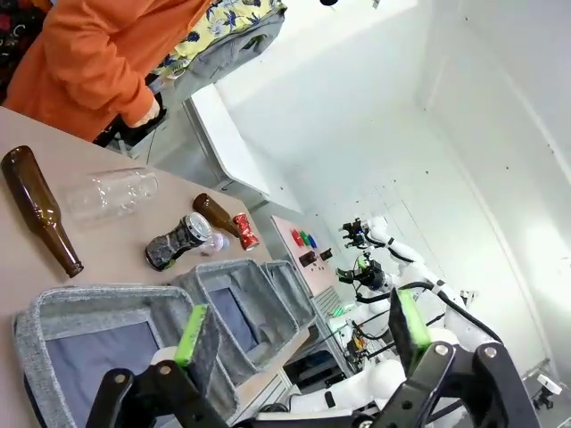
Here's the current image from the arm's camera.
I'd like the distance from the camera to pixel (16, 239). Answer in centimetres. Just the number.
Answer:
31.4
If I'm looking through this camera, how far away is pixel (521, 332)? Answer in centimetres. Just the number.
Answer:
318.2
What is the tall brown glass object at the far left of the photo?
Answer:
It is a brown glass bottle lying on its side.
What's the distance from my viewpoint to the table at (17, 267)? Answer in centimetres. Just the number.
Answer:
29.8
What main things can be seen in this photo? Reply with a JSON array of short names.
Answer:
["brown bottles", "clear container", "dark can or bottle", "red can", "grey fabric baskets", "table", "person in orange top", "white robot arm", "gripper fingers"]
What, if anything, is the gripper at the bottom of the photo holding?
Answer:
Nothing; its fingers are open.
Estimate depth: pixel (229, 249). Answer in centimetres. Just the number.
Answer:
93.7
